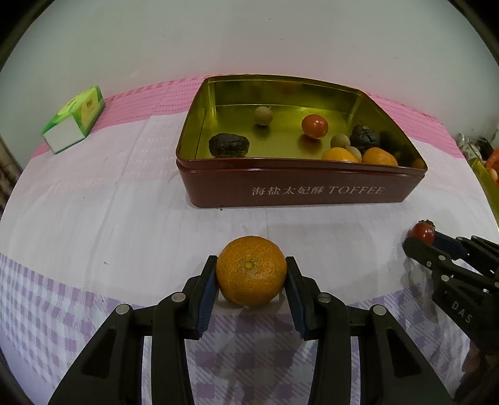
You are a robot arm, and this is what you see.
<question>Does the orange mandarin at pixel 251,274 come in wider than 5.6 cm? Return a boolean.</question>
<answer>false</answer>
<question>The open maroon tin at pixel 312,193 is the goal: which vertical direction on screen gets the orange mandarin at pixel 251,274 there?</question>
<answer>up</answer>
<question>Relative to the orange mandarin at pixel 251,274, is the open maroon tin at pixel 312,193 farther from or closer to the camera?</question>
<answer>farther</answer>
